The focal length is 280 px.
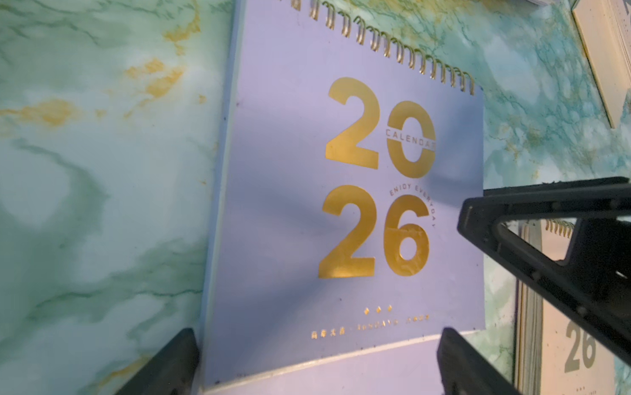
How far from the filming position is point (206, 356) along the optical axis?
9.8 centimetres

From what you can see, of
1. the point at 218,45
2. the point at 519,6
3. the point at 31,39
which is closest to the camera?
the point at 31,39

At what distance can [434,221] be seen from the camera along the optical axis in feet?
0.512

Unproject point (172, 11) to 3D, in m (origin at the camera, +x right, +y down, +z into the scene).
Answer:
(-0.053, -0.064, 0.101)

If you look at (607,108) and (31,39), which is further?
(607,108)

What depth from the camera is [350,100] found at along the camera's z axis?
0.129 meters

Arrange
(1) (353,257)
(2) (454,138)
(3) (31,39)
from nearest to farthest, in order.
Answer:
(3) (31,39), (1) (353,257), (2) (454,138)

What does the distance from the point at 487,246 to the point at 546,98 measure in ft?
0.727

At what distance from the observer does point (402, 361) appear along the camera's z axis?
0.157 metres

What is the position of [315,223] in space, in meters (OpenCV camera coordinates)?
(0.000, 0.010, 0.120)

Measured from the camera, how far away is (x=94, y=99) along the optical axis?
90 mm

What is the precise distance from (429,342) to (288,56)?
0.161m

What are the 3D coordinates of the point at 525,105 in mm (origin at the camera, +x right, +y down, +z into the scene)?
(176, -72, 237)

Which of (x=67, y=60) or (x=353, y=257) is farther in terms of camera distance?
(x=353, y=257)

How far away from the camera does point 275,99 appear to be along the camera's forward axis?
11.2 cm

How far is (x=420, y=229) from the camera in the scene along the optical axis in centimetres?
15.1

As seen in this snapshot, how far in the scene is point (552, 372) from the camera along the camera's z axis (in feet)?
0.708

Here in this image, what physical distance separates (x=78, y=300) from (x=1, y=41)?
0.075m

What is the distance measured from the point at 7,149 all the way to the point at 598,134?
486 mm

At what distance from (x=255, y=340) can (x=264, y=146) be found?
0.222ft

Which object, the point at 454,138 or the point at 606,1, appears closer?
the point at 454,138

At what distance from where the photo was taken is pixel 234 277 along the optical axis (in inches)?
4.06

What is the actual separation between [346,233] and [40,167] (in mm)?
108
